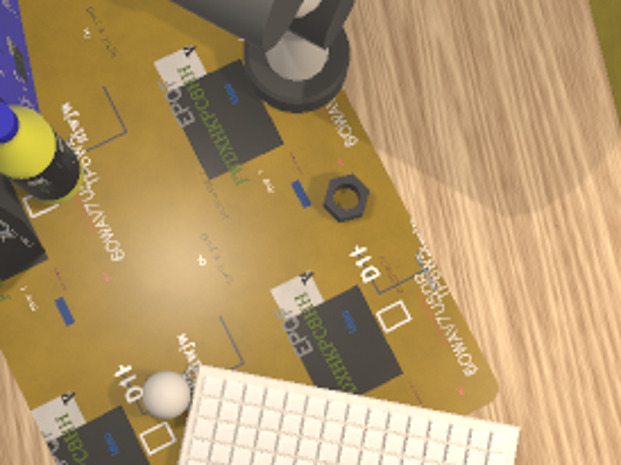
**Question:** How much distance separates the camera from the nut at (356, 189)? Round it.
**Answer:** 81 cm

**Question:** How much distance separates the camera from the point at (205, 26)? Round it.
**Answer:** 85 cm

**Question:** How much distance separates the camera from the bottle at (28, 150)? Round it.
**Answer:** 69 cm

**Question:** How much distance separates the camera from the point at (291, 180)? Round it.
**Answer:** 82 cm

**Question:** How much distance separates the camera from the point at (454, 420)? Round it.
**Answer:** 78 cm

